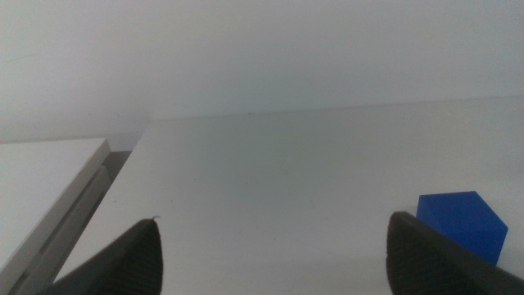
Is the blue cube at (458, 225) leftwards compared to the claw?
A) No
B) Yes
A
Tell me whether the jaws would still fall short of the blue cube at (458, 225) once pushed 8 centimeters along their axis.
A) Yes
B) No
A
